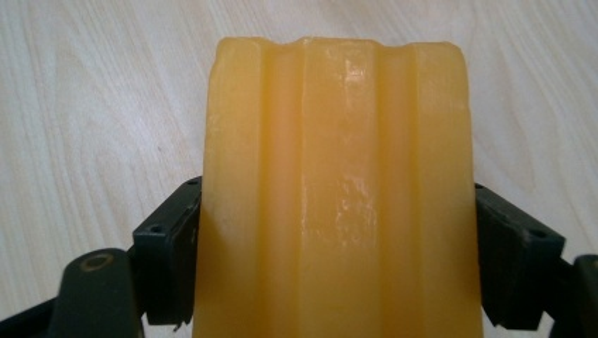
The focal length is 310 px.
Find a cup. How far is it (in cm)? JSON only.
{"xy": [332, 196], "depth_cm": 7.5}
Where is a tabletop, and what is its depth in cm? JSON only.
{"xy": [85, 106], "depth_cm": 13.9}
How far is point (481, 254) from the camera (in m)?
0.07
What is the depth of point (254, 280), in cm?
7.4
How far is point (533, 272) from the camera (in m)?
0.06
